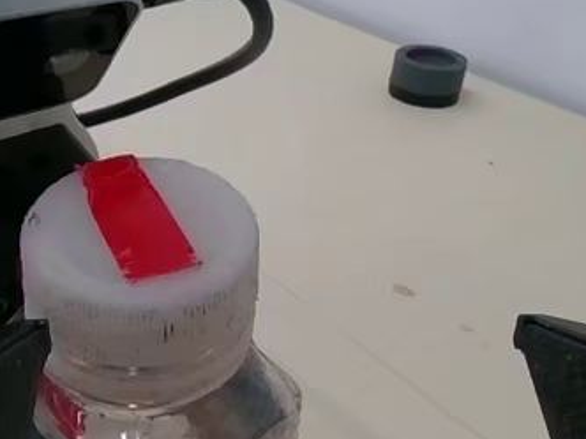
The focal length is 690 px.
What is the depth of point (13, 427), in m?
0.086
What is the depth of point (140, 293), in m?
0.108
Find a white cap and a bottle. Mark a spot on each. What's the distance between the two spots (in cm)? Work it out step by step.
White cap: at (179, 327), depth ≈ 11.1 cm
Bottle: at (172, 416), depth ≈ 12.3 cm
Offset across the image ≈ 1.7 cm
Depth offset = 12.3 - 11.1 = 1.2 cm
Straight-line distance = sqrt(offset across the image^2 + depth offset^2) = sqrt(1.7^2 + 1.2^2) = 2.1 cm
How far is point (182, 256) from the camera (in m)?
0.114
